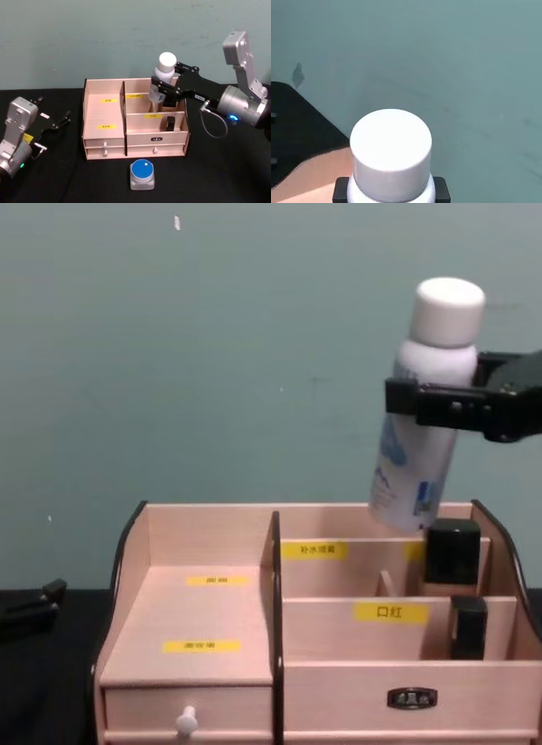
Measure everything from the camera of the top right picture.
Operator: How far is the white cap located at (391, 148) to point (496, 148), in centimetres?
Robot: Roughly 34.1 cm in a straight line.
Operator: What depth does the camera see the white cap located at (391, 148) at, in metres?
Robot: Depth: 0.127 m.
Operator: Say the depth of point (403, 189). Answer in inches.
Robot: The depth is 5.0 in.
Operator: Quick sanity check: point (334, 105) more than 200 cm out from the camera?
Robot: no
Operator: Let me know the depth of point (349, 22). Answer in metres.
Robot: Somewhere near 0.633 m.
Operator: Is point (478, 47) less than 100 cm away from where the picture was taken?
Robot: yes
